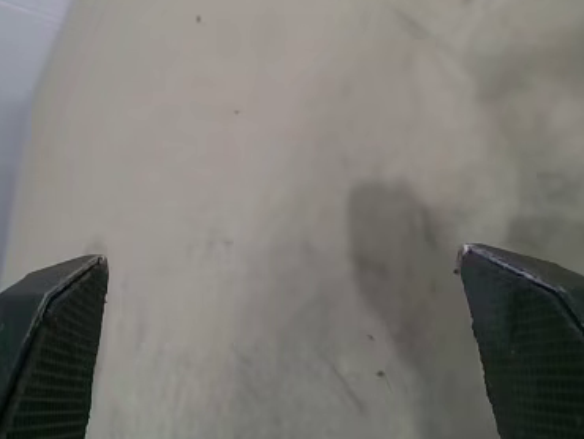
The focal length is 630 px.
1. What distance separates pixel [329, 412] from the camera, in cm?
16 cm, roughly.
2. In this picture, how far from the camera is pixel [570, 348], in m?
It's 0.07 m away.
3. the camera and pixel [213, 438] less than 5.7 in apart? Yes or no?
No
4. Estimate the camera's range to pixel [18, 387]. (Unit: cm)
Estimated at 6 cm.
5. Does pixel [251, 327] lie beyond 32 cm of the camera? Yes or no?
No
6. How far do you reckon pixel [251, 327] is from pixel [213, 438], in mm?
Roughly 43 mm.
